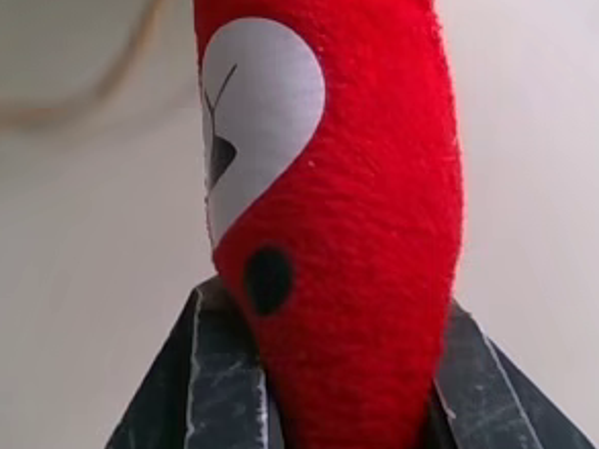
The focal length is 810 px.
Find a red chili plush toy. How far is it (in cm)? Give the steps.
Location: (334, 201)
Edge pixels: (208, 228), (461, 177)
Apparent span = √((461 − 208)² + (228 − 177)²) = 258 px
Actual span ≈ 2.2 cm
Distance = focal length × actual span ÷ apparent span = 810 × 2.2 ÷ 258 = 6.9 cm
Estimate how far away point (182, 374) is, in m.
0.07
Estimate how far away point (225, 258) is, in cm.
7.0
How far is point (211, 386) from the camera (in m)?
0.06
